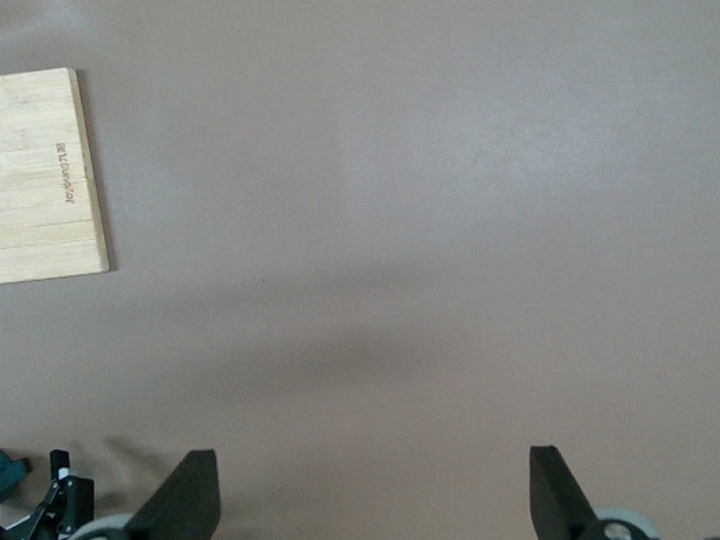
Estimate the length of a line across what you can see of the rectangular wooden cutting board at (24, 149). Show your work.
True span ≈ 23.6 cm
Edges: (16, 74), (39, 278)
Span in pixels = √((39 − 16)² + (278 − 74)²) = 205 px
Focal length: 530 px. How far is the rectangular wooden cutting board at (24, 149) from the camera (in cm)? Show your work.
Depth = focal length × true span / span in pixels = 530 × 23.6 / 205 = 61.0 cm
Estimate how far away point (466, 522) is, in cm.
65.3
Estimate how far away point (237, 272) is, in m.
0.632
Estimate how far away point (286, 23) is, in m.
0.597
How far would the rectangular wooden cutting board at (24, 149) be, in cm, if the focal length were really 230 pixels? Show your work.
Depth = focal length × true span / span in pixels = 230 × 23.6 / 205 = 26.5 cm
